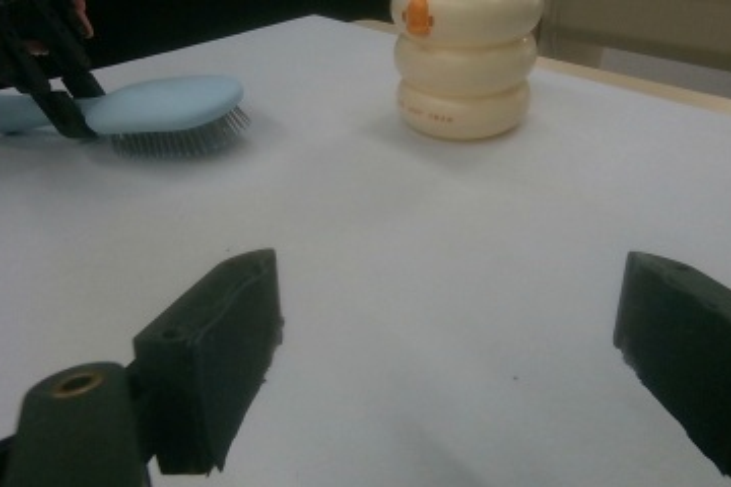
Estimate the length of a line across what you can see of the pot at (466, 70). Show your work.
True size ≈ 9.3 cm
Opposite edges: (399, 70), (530, 70)
Apparent size = 530 - 399 = 131 px
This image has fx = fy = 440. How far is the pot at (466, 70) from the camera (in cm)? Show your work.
Depth = focal length · true size / apparent size = 440 · 9.3 / 131 = 31.2 cm
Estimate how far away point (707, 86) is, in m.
1.449
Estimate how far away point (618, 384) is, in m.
0.172
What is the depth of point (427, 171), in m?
0.301
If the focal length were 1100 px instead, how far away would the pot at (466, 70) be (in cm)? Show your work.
Depth = focal length · true size / apparent size = 1100 · 9.3 / 131 = 78.1 cm
